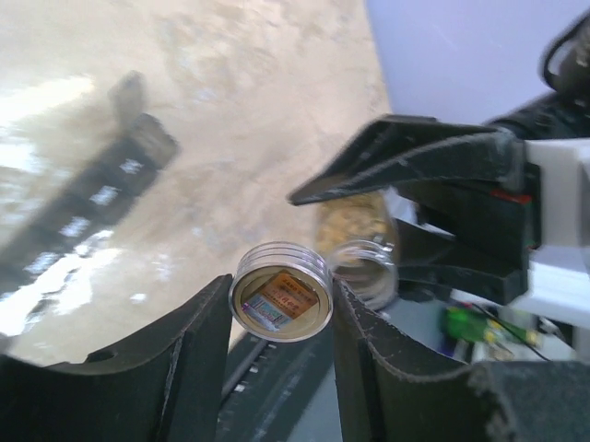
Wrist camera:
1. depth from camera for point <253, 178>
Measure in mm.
387
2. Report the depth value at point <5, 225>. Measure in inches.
8.9
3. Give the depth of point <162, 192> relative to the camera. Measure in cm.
30.7
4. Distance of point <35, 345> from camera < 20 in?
Yes
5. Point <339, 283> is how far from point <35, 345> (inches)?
9.0
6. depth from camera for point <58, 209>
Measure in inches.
9.0
